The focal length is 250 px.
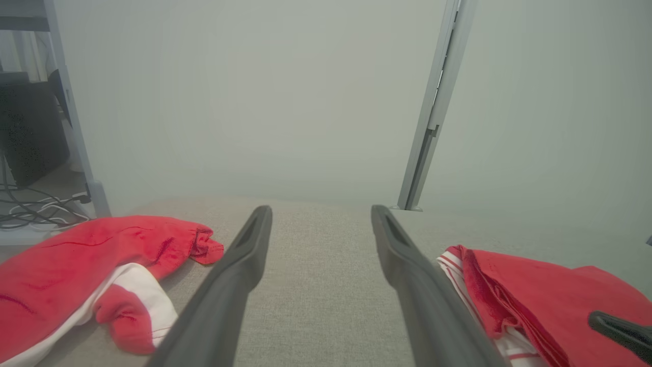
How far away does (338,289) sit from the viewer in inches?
10.79

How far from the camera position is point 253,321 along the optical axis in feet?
0.758

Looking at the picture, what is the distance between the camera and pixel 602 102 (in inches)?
25.75

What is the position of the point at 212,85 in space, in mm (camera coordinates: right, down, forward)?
(-296, -287, 648)

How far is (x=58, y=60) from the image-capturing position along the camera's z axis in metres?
0.600

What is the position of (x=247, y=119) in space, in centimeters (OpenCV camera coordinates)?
(-21.3, -20.8, 68.4)

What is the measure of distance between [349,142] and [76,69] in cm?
74.9

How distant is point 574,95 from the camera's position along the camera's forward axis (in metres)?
0.651

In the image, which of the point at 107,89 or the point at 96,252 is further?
the point at 107,89

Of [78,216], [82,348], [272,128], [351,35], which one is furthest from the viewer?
[78,216]

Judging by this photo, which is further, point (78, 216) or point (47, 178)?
point (47, 178)

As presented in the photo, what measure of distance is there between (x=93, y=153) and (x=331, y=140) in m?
0.701

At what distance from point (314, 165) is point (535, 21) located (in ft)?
2.189

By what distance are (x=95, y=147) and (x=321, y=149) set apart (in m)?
0.661

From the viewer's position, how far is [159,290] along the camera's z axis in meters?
0.221

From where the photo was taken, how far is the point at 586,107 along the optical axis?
2.169 ft

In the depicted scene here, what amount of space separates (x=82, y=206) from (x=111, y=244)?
1.135 m

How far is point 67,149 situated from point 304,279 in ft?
7.117

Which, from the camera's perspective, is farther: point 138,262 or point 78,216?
point 78,216

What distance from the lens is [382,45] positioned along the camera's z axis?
618mm

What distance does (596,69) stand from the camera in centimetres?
62.0

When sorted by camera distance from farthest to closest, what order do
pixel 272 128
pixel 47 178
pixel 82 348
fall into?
1. pixel 47 178
2. pixel 272 128
3. pixel 82 348

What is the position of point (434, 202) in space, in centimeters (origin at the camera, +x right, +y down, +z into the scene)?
(34.9, 2.4, 80.3)
